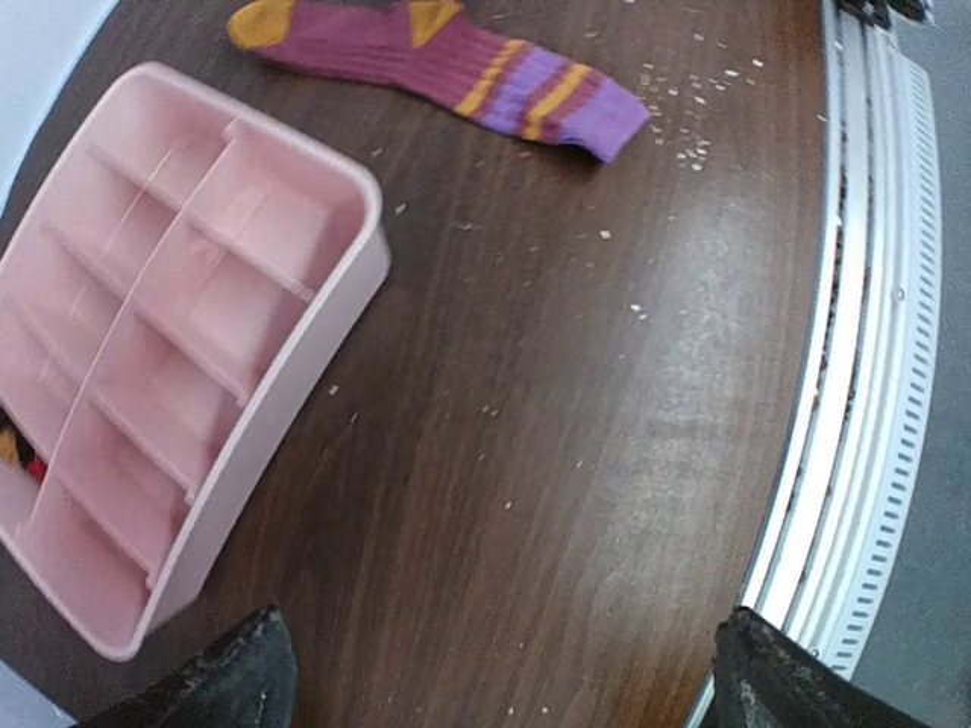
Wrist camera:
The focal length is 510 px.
Using the pink tray at (x=197, y=257) as the anchor, say whether the sock at (x=419, y=46) is right or left of it in the image.
A: left
B: right
B
up or down in the image to move the gripper away from the pink tray at (x=197, y=257)?
A: down
B: up
A
moving the gripper 10 centimetres forward: do the fingertips end up short of the sock at (x=419, y=46)?
A: No
B: Yes
B
